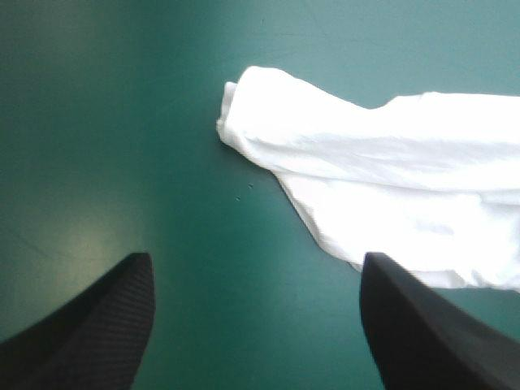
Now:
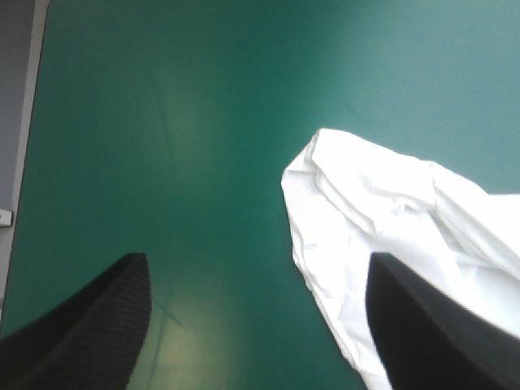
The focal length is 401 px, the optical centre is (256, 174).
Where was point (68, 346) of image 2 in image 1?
on the gripper
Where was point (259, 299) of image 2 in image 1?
[150, 219]
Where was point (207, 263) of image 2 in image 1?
[76, 179]
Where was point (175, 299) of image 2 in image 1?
[36, 228]
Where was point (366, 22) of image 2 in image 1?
out of view
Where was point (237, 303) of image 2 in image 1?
[122, 226]
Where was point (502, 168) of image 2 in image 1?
[441, 44]
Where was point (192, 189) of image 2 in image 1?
[42, 78]
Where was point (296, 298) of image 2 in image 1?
[198, 215]
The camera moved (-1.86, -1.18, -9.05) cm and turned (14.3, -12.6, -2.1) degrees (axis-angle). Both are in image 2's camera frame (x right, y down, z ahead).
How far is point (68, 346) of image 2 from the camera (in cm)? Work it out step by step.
In image 1: it moves with the camera, so can't triangulate
Depth by eye ≈ 7.2 cm
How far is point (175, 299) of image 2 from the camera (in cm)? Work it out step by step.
In image 1: (36, 228)
Lens distortion: small
With the camera's turn undone = (36, 228) rotated by (-14.3, 12.6, 2.1) degrees = (127, 319)
Parallax in x = 127 - 175 = -48 px
Pixels from centre = 127 - 256 = -129 px
Depth = (focal length · move right - pixels from centre · move ahead) / parallax = (401 · (-1.86) - (-129) · (-9.05)) / (-48) = (-745.86 - 1167.45) / (-48) = -1913.31 / (-48) = 39.9 cm
